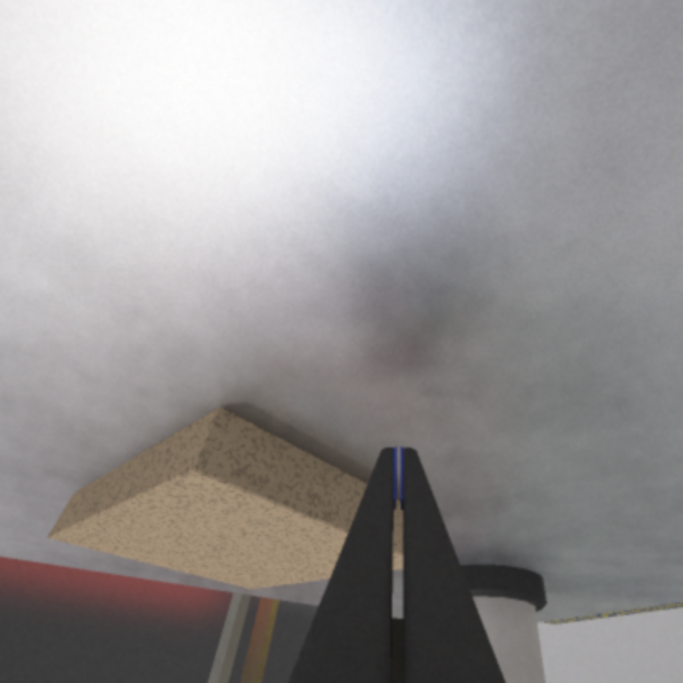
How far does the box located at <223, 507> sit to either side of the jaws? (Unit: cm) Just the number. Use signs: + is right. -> -7.3
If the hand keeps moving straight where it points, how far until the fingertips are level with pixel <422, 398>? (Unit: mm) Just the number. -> 23
